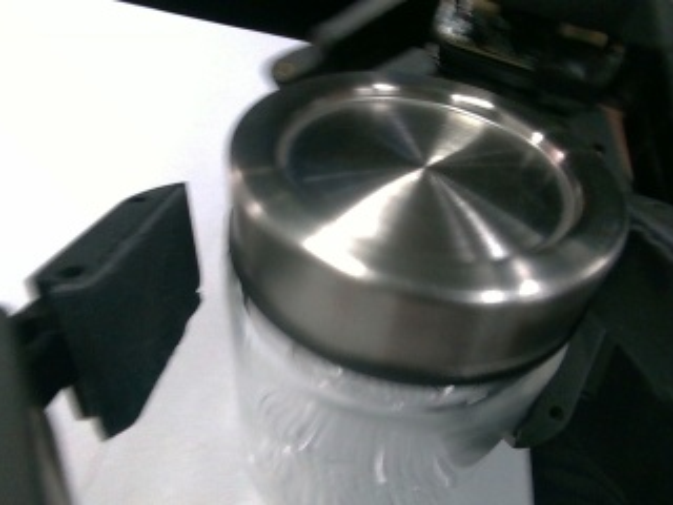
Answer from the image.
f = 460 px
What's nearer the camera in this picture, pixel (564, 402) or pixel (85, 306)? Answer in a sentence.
Pretty sure it's pixel (85, 306).
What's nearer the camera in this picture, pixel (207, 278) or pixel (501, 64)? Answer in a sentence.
Pretty sure it's pixel (501, 64).
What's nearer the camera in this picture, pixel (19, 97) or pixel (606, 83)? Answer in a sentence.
Pretty sure it's pixel (606, 83).
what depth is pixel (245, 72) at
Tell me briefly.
16.9 inches.
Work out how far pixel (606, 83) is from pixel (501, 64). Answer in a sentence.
It's about 1.0 inches.
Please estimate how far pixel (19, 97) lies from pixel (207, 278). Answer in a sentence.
It's about 9.3 inches.
